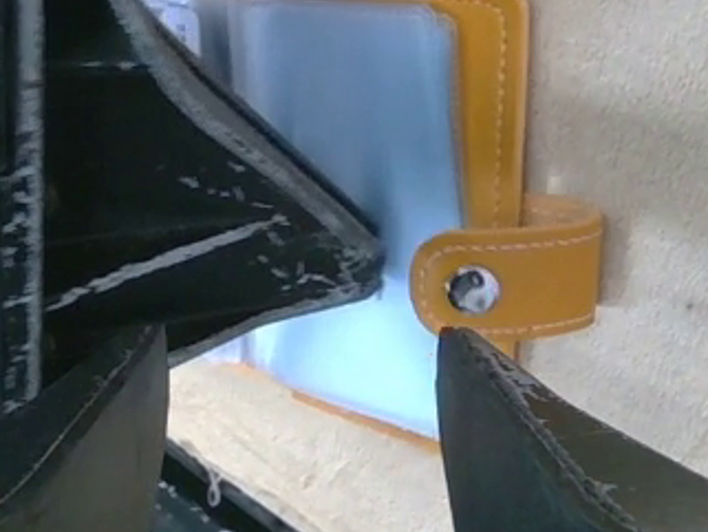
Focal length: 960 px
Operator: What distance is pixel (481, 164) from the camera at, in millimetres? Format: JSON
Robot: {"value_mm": 190}
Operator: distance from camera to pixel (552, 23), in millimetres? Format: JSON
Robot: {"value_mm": 181}
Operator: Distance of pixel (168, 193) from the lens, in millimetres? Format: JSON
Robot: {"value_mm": 166}
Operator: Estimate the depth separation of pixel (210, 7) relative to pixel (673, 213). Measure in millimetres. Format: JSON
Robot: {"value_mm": 40}
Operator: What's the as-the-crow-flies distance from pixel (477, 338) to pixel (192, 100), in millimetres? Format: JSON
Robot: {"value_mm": 57}
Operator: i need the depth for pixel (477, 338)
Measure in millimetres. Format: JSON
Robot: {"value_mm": 136}
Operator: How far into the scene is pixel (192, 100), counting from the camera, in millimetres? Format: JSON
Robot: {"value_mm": 149}
